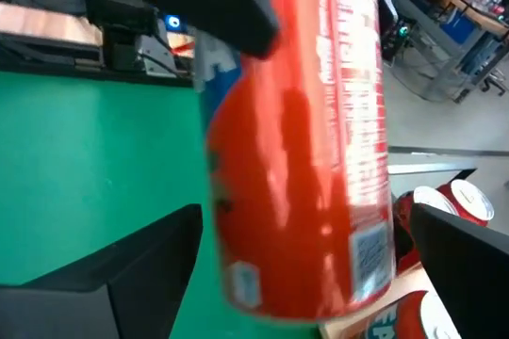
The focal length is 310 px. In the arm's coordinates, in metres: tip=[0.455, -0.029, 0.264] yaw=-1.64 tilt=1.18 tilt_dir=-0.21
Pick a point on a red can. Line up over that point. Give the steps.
Red can: at (414, 318)
Spot straight below the gripper: (313, 220)
Error right in the picture ≈ 0.126 m
Error up in the picture ≈ 0.017 m, ignoring height (the point only appears below the landing spot because of the viewpoint)
Picture right, in the arm's axes = (cos(yaw), sin(yaw)) = (cos(-1.64), sin(-1.64)) = (-0.069, -0.998)
Picture up, in the arm's axes = (-sin(yaw), cos(yaw)) = (0.998, -0.069)
Move = error right * picture right + error up * picture up = 0.126 * (-0.069, -0.998) + 0.017 * (0.998, -0.069) = (0.008, -0.127) m
New position = tip + move = (0.455, -0.029) + (0.008, -0.127) = (0.463, -0.156) m
Length of the move = sqrt(0.008^2 + (-0.127)^2) = 0.127 m
Lined up before the move (within 0.02 m)? 0.127 >= 0.02, so no
